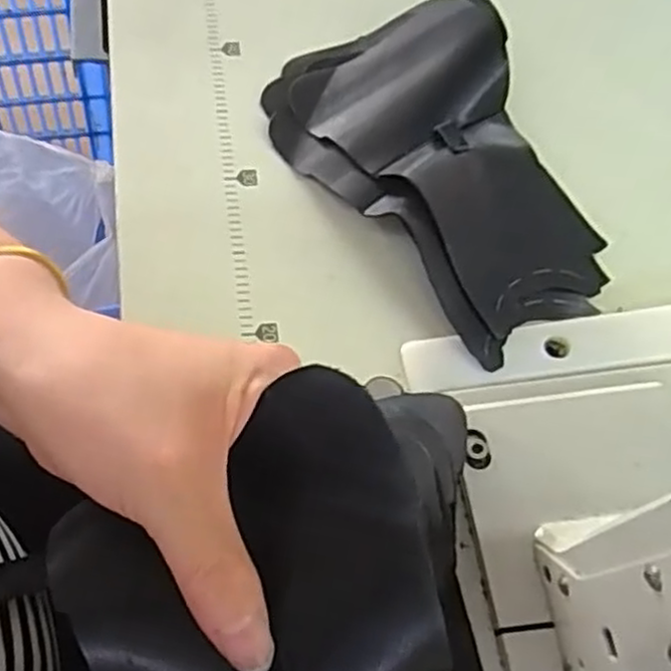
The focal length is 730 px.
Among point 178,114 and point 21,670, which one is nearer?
point 21,670

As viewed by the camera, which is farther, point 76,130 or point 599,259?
point 76,130

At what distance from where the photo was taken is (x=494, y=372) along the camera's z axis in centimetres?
37.6

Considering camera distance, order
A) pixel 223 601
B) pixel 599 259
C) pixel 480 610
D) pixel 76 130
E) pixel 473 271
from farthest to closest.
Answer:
pixel 76 130 > pixel 599 259 > pixel 473 271 > pixel 480 610 > pixel 223 601

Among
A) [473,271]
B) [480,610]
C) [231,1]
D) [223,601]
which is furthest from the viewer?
[231,1]

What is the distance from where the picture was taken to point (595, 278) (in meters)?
0.424

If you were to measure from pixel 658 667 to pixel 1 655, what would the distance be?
28.7 centimetres

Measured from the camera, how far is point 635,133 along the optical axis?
0.479 m

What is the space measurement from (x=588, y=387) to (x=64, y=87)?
2.462ft

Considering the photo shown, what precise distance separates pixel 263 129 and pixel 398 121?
78 millimetres

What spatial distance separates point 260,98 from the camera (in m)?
0.441

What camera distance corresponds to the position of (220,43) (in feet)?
1.509

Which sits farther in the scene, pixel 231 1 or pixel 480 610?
pixel 231 1

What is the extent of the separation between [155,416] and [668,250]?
35.1cm

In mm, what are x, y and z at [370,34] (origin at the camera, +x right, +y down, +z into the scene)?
(16, -181, 468)

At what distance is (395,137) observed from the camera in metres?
0.412

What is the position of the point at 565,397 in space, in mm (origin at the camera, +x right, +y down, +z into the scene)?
(105, 31, 365)

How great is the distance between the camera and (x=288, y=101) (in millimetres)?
439

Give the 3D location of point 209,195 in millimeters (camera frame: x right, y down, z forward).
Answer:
(-73, -78, 410)

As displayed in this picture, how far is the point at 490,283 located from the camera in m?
0.389

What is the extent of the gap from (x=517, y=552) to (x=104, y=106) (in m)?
0.792

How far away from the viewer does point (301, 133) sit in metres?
0.430

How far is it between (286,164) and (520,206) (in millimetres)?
130
